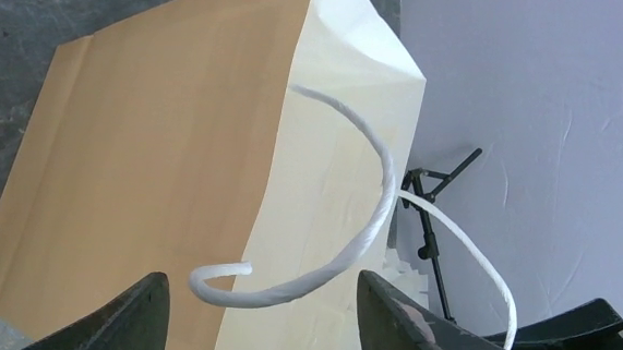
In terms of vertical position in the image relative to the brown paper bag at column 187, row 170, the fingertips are further down.
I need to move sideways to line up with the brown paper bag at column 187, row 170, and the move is 3 cm left.
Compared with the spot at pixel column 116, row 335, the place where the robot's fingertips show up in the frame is higher.
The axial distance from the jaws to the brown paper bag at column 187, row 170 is 8 cm.
